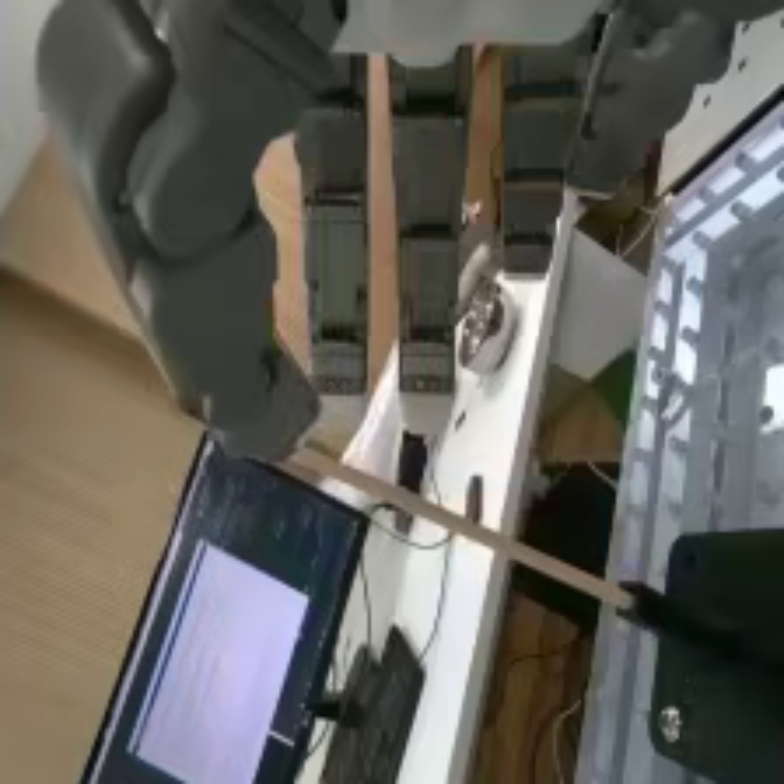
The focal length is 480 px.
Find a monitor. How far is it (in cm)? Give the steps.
Position in the image: (225, 663)
Edge pixels: (145, 610), (327, 674)
Span in the image = √((327 - 145)² + (674 - 610)²) = 193 px
True span ≈ 32.4 cm
Distance = focal length × true span / span in the image = 480 × 32.4 / 193 = 80.6 cm
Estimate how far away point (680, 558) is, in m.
0.214
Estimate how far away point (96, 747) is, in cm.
78.3
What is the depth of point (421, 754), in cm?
55.7
